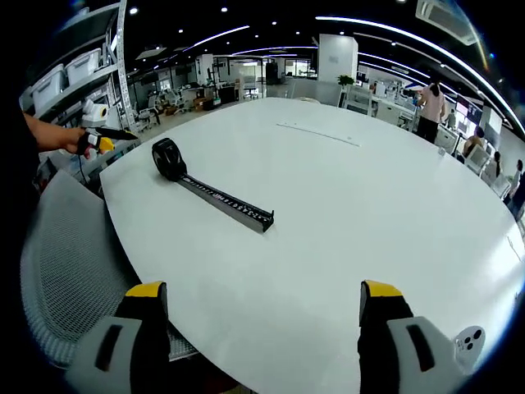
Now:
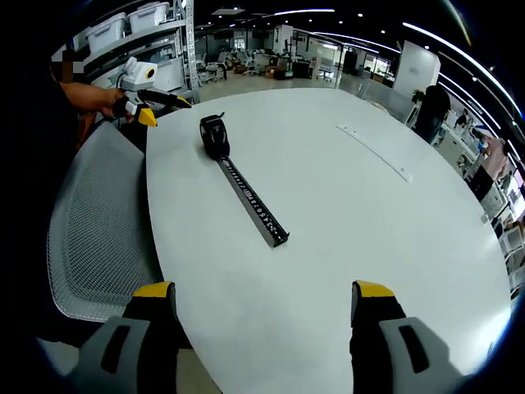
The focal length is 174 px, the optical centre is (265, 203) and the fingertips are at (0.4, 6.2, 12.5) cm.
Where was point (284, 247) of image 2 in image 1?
[274, 228]
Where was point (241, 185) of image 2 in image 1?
[209, 192]
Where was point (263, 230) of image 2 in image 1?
[246, 220]
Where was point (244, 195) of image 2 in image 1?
[215, 198]
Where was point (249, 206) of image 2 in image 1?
[223, 205]
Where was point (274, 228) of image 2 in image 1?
[256, 214]
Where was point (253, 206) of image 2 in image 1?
[228, 204]
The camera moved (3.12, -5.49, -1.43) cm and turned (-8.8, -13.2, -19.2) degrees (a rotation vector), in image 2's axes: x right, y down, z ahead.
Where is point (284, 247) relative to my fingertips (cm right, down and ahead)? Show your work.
In image 1: (274, 228)
Lens distortion: small
Without the rotation = (274, 228) rotated by (8.8, 13.2, 19.2) degrees = (310, 210)
Parallax in y = 210 - 247 = -37 px
Pixels from centre = 210 - 203 = 7 px
Depth = (focal length · move down - pixels from centre · move ahead) / parallax = (174 · (-5.49) - 7 · (-1.43)) / (-37) = (-955.26 - (-10.01)) / (-37) = -945.25 / (-37) = 25.5 cm
Right of the camera ≈ 2.9 cm
Down from the camera ≈ 6.7 cm
From the fingertips = (right, down, depth) - fingertips = (2.9, 6.7, 25.5) - (0.4, 6.2, 12.5) = (2.5, 0.5, 13.0) cm
Between the fingers? no
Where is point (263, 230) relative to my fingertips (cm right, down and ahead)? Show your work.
In image 1: (246, 220)
Lens distortion: small
Without the rotation = (246, 220) rotated by (8.8, 13.2, 19.2) degrees = (286, 193)
Parallax in y = 193 - 230 = -37 px
Pixels from centre = 193 - 203 = -10 px
Depth = (focal length · move down - pixels from centre · move ahead) / parallax = (174 · (-5.49) - (-10) · (-1.43)) / (-37) = (-955.26 - 14.3) / (-37) = -969.56 / (-37) = 26.2 cm
Right of the camera = (x - centre x) · depth / focal length = (263 - 265) · 26.2 / 174 = -0.3 cm
Down from the camera = (y - centre y) · depth / focal length = (230 - 203) · 26.2 / 174 = 4.1 cm
From the fingertips = (right, down, depth) - fingertips = (-0.3, 4.1, 26.2) - (0.4, 6.2, 12.5) = (-0.7, -2.1, 13.7) cm
Between the fingers? no
